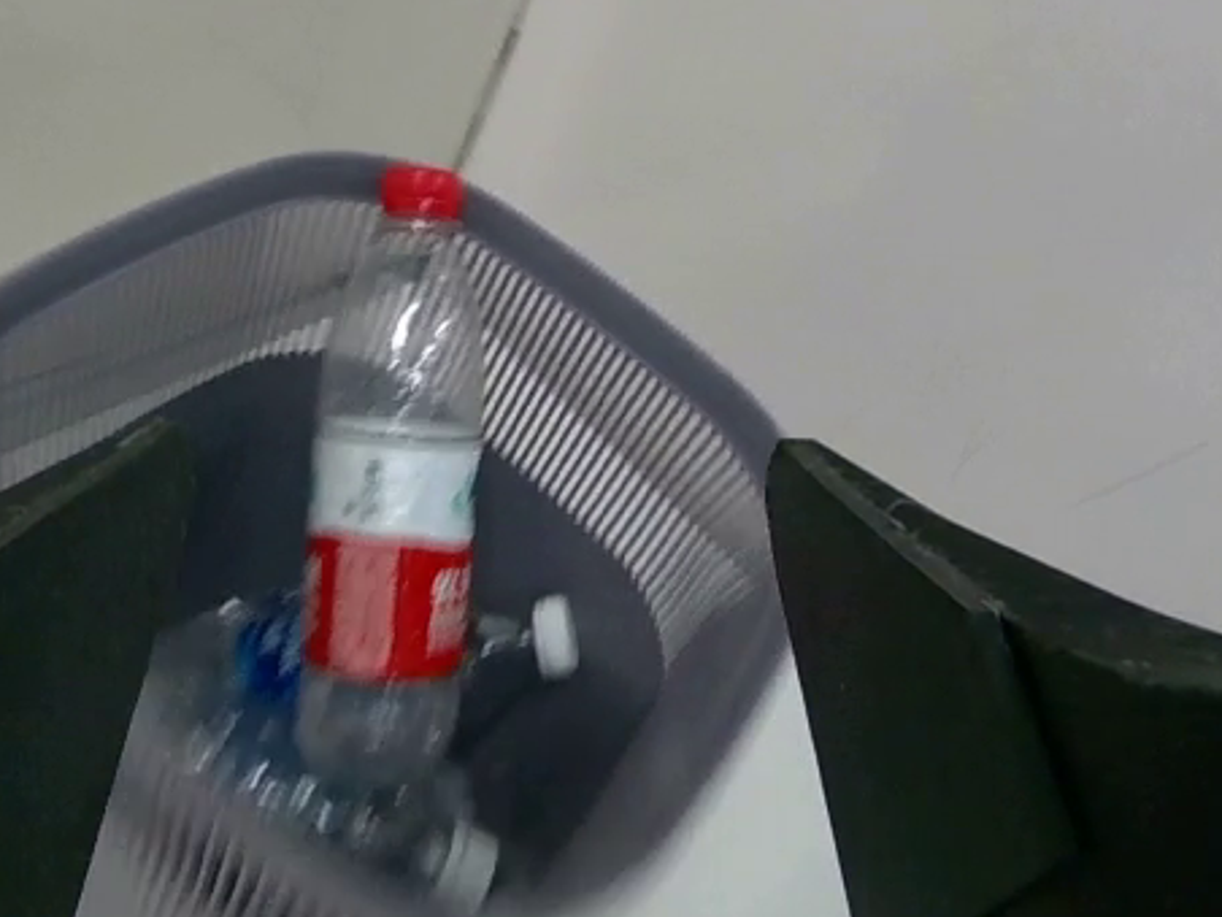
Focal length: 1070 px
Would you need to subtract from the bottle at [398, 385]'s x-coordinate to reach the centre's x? no
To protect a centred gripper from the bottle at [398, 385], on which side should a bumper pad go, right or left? left
